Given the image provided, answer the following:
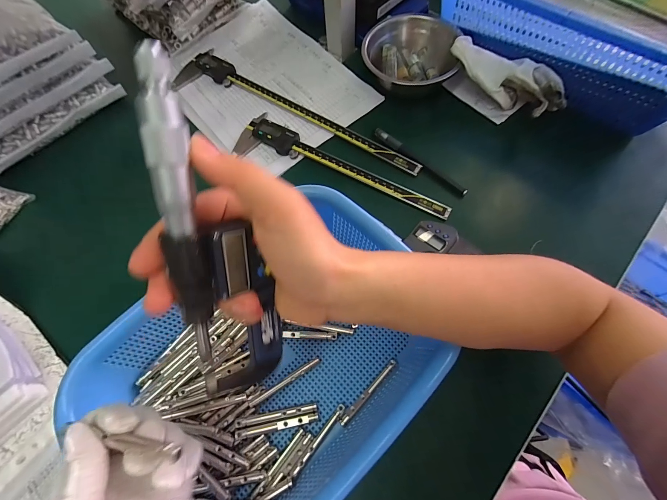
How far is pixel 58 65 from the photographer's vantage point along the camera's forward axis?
14.90 inches

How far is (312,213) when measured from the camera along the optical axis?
155mm

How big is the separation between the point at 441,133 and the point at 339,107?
0.161 m

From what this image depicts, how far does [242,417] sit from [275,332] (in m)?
0.130

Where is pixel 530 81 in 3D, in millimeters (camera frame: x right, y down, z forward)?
(227, -194, 345)

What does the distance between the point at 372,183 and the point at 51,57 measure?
0.426 meters

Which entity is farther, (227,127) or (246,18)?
(246,18)

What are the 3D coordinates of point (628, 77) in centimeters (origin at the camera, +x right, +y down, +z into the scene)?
(30.0, -17.5, 30.5)

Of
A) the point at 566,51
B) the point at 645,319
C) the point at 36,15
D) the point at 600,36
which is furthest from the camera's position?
the point at 36,15

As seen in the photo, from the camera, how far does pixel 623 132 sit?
0.350 metres

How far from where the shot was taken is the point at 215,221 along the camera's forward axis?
0.165 metres

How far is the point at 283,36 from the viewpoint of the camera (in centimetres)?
46.3

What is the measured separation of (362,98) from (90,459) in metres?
0.438

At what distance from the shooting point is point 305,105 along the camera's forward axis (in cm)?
41.2

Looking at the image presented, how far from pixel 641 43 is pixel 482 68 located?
0.135m

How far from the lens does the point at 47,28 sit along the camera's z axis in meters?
0.348

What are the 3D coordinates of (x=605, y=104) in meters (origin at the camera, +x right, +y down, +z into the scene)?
(0.307, -0.164, 0.338)

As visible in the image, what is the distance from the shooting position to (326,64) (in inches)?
17.24

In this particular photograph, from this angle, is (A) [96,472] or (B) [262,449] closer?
(A) [96,472]

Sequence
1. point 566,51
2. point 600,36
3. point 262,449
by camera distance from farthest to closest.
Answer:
point 566,51 > point 600,36 > point 262,449

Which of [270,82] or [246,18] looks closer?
[270,82]

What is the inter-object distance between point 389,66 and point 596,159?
0.287 m

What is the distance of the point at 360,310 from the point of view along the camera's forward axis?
0.174 m
